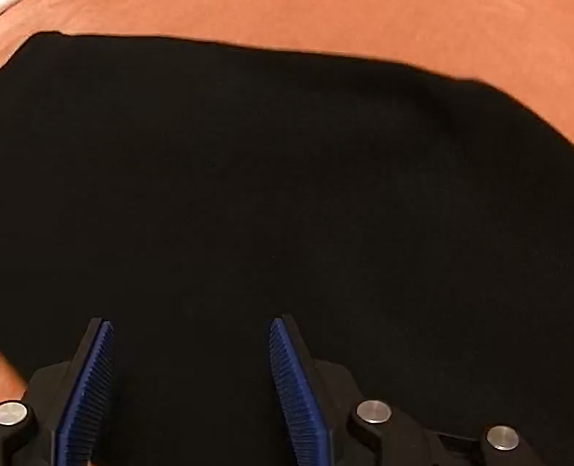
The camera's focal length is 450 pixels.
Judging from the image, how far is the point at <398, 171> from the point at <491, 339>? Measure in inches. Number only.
3.4

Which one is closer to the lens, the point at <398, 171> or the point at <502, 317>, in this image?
point at <502, 317>

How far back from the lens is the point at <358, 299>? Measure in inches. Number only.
6.8

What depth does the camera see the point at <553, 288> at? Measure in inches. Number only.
6.5

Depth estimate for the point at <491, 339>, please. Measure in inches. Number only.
6.2

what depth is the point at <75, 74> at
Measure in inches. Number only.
10.7

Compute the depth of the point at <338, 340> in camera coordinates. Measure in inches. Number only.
6.4

